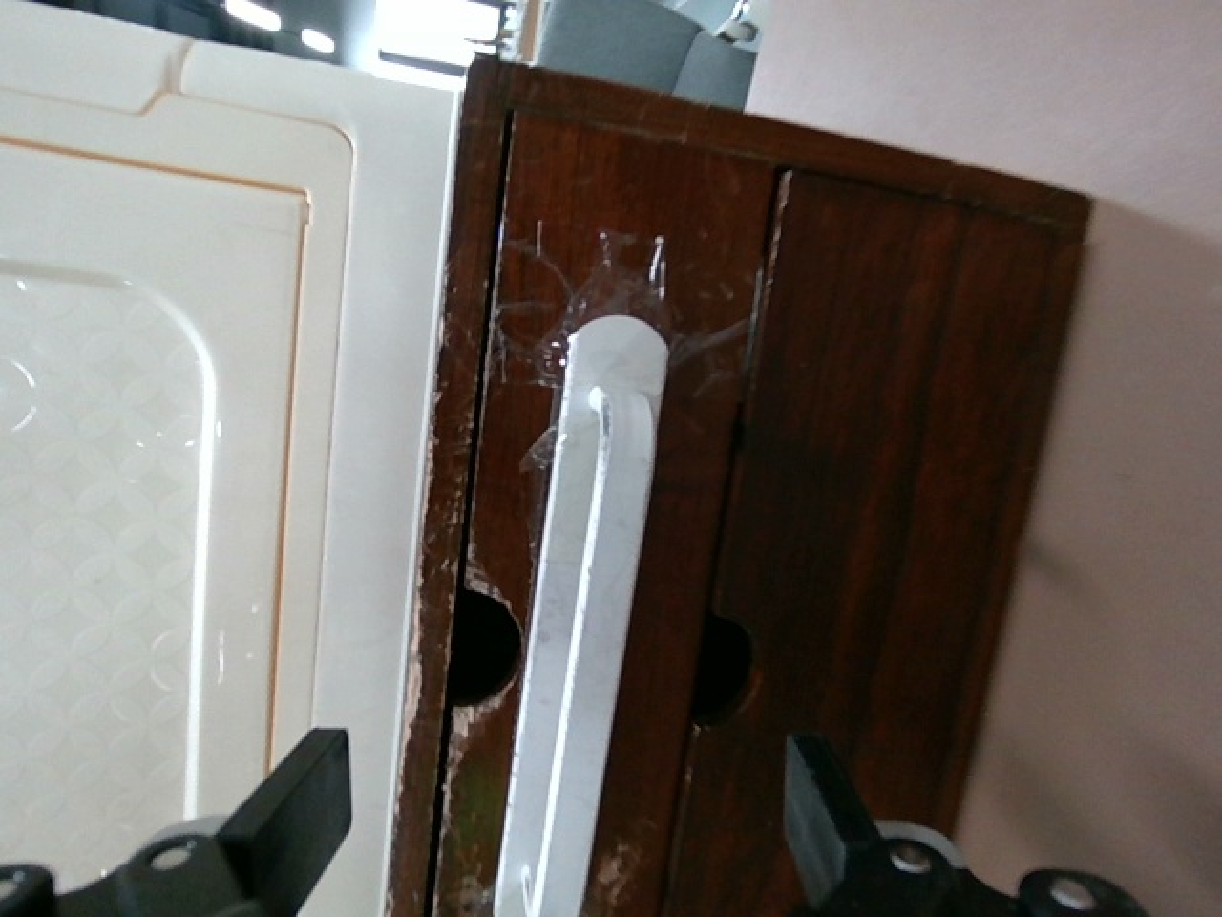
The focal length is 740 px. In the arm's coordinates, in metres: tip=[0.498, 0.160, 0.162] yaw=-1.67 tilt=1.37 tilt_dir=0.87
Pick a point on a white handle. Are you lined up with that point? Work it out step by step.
White handle: at (617, 354)
Spot straight below the gripper: (1191, 716)
Error right in the image ≈ -0.013 m
Error up in the image ≈ 0.102 m
Image right, in the arm's axes = (cos(yaw), sin(yaw)) = (cos(-1.67), sin(-1.67)) = (-0.099, -0.995)
Image up, in the arm's axes = (-sin(yaw), cos(yaw)) = (0.995, -0.099)
Move = error right * image right + error up * image up = -0.013 * (-0.099, -0.995) + 0.102 * (0.995, -0.099) = (0.103, 0.003) m
New position = tip + move = (0.498, 0.160) + (0.103, 0.003) = (0.601, 0.163) m
Length of the move = sqrt(0.103^2 + 0.003^2) = 0.103 m
Lined up (within 0.02 m)? 0.103 >= 0.02, so no
